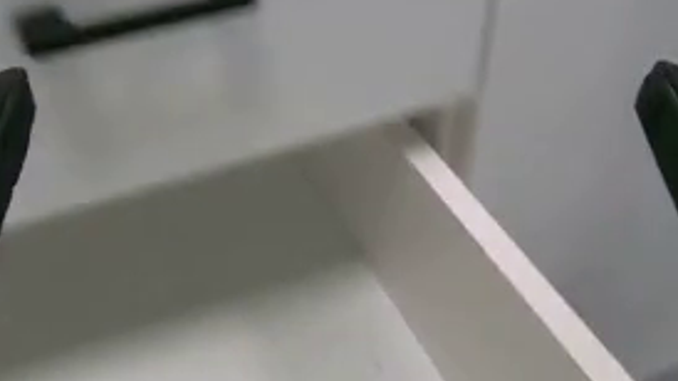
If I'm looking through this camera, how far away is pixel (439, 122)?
around 49.3 cm
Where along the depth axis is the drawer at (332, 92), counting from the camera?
around 41.9 cm
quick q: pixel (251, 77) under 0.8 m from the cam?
yes
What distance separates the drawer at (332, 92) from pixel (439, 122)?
around 9.8 cm
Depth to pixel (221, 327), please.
around 56.4 cm
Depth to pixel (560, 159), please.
around 54.8 cm
